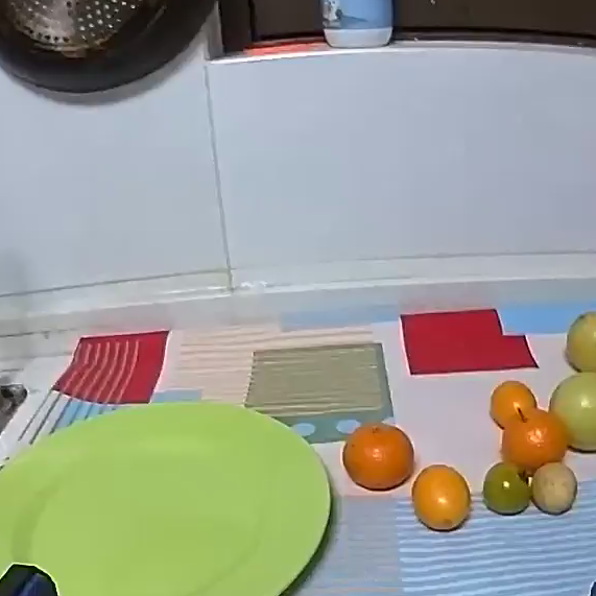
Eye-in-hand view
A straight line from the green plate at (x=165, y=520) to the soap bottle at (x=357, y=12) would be 41.6 cm long.
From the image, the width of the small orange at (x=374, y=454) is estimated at 4.2 cm.
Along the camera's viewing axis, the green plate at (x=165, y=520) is 36.1 cm out.
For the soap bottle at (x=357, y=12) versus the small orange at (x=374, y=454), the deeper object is the soap bottle.
